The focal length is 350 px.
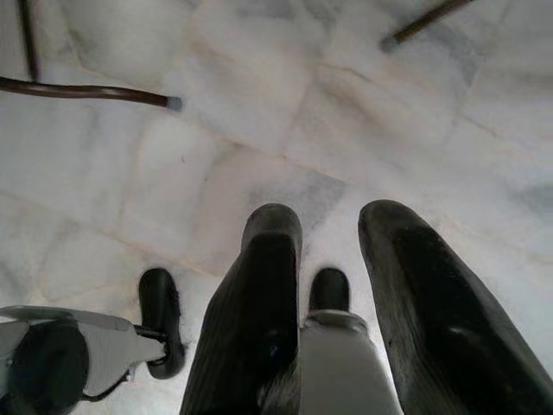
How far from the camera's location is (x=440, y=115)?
0.65m

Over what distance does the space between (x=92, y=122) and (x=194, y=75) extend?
225mm

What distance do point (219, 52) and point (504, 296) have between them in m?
0.71

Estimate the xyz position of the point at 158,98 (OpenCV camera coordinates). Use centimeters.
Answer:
(-22.3, -20.2, 65.5)

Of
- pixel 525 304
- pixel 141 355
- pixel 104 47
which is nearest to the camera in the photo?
pixel 141 355

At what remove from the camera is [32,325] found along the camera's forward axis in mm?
313

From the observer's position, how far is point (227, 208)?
2.176 feet

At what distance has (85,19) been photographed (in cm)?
73.2

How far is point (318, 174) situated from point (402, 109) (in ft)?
0.66

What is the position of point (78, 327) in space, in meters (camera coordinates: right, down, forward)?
(-0.201, 0.124, 0.351)

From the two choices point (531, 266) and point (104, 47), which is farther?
point (104, 47)

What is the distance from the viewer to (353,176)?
653 millimetres

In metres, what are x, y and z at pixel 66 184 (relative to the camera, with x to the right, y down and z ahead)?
(-0.415, -0.040, 0.685)

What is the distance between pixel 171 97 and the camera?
0.69 meters

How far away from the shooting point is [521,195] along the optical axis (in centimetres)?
63.7

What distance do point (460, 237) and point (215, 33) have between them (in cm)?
61.5

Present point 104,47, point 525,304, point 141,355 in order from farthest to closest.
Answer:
point 104,47 → point 525,304 → point 141,355

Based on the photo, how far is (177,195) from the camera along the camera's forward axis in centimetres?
67.1

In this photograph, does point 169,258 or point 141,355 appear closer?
point 141,355

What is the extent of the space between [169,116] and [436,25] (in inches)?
21.50

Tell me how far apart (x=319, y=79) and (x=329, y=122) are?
8.8cm

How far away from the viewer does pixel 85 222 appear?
0.68 metres
